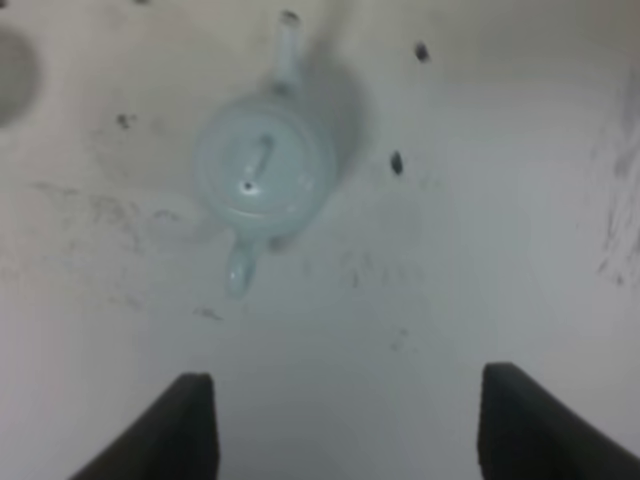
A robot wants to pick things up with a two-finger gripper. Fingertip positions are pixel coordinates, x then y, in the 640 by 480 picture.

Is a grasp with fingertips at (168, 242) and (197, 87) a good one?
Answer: No

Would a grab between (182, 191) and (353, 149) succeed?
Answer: Yes

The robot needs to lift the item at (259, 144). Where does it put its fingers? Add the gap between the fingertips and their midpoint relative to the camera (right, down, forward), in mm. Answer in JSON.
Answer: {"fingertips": [[244, 254], [290, 83]], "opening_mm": 85, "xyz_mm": [-25, -35, 290]}

